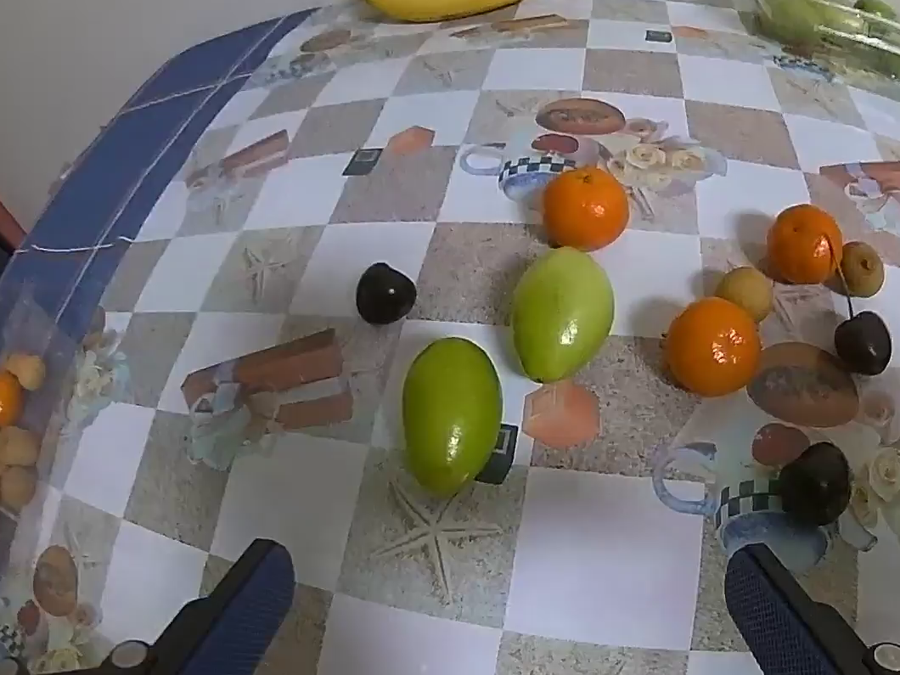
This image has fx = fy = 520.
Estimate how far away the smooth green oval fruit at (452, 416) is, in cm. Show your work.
True size: about 5.6 cm
Opposite edges: (452, 338), (452, 493)
Apparent size = 493 - 338 = 155 px
Distance from the camera = focal length * true size / apparent size = 520 * 5.6 / 155 = 18.8 cm
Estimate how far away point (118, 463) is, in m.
0.224
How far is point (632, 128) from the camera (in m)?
0.274
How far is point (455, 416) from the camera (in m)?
0.175
